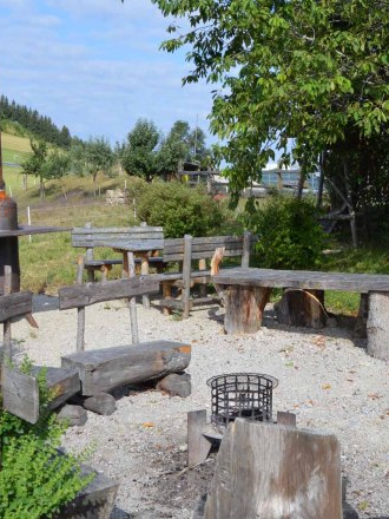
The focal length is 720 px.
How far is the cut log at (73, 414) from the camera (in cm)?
666.2
